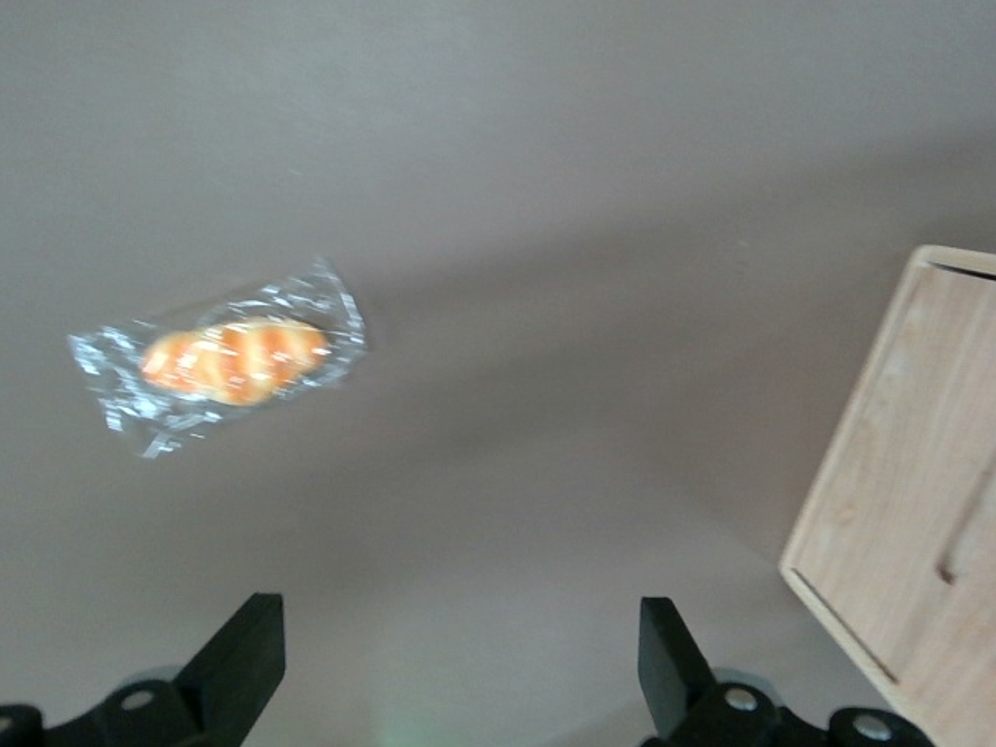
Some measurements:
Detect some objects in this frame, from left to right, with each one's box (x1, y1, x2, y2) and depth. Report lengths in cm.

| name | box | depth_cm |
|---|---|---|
| wrapped croissant bread | [142, 317, 330, 406] | 42.7 |
| light wooden box | [781, 246, 996, 747] | 48.1 |

